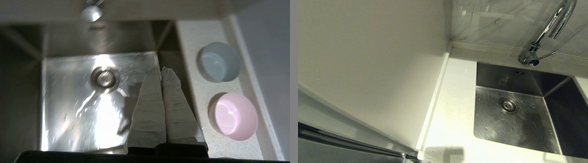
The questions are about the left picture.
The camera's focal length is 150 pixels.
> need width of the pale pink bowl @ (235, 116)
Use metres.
0.116m
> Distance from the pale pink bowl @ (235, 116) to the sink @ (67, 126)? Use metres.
0.568m
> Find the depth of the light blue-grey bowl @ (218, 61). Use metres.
0.462m
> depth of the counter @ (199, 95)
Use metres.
0.422m
